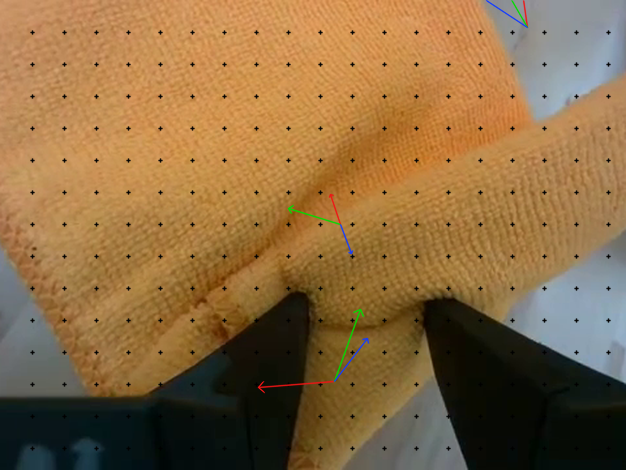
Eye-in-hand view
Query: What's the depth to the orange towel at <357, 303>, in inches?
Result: 3.9 inches
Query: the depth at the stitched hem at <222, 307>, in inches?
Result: 3.8 inches
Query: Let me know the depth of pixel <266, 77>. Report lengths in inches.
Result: 4.3 inches
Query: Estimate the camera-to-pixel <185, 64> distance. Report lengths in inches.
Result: 4.0 inches
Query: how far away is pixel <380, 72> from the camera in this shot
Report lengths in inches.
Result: 4.6 inches
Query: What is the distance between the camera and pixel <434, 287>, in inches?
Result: 3.9 inches
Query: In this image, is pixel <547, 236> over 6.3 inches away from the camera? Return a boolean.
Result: false
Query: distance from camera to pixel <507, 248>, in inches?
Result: 3.9 inches
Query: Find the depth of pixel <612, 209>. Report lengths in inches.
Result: 4.1 inches
